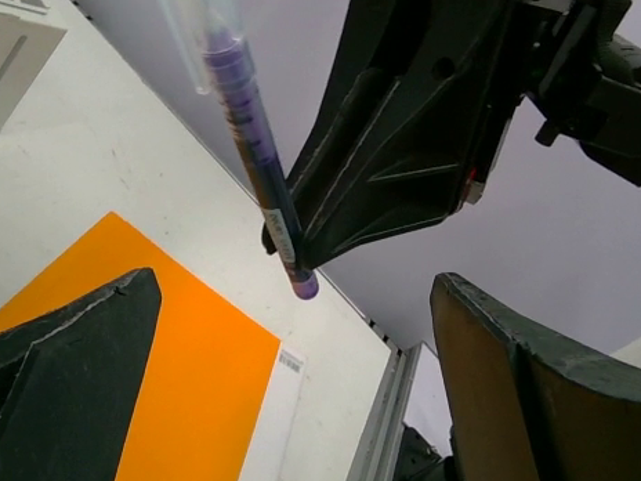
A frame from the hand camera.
What depth does the camera see the point at 46,387 at? No need to be exact. Reply in plain English.
=> About 89 millimetres.
The point at 312,466 — depth? No need to be exact. Reply in plain English.
=> I'd estimate 505 millimetres.
Does the camera see the point at 40,416 at a greater distance than the point at 184,477? True or false?
=> false
Quick one: depth of the point at 337,230? No need to be exact. Reply in plain English.
=> It's roughly 179 millimetres from the lens.
Is distance camera to the point at 498,36 smaller than 90 millimetres? True or false?
=> false
500 millimetres: is the point at 431,451 farther than that from the camera? True or false?
=> true
How far would I have to move to get from the point at 431,451 to the point at 46,387 in a straight line? No need to be exact. Reply in plain English.
=> Roughly 628 millimetres.
